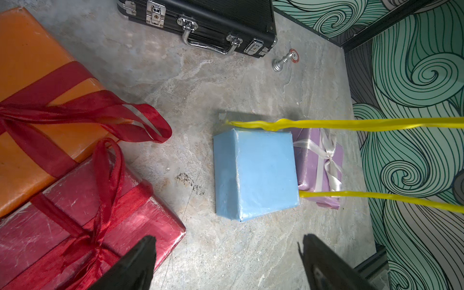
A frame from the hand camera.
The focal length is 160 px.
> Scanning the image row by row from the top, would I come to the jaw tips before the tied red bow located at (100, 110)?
No.
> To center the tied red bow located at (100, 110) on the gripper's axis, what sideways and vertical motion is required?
13.3 cm left and 4.4 cm up.
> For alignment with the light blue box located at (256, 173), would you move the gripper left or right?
Right.
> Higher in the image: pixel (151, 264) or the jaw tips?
The jaw tips.
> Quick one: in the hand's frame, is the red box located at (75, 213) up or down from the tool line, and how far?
3.2 cm down.
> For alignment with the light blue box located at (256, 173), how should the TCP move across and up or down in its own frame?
4.4 cm right and 6.2 cm down.
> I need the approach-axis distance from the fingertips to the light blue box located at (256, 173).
15.1 cm.
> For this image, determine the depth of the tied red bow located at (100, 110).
16.9 cm.
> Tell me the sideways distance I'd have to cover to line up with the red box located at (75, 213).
14.5 cm left.
